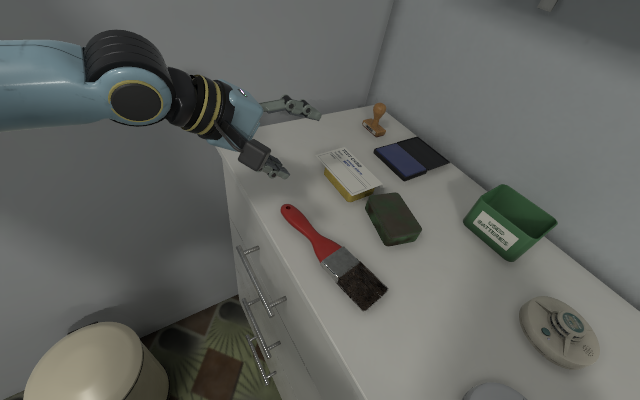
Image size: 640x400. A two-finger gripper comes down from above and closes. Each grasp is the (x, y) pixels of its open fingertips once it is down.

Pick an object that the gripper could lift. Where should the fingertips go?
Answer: [[371, 230], [421, 239]]

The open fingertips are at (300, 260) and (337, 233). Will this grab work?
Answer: Yes

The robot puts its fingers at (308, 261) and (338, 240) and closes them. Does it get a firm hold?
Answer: Yes

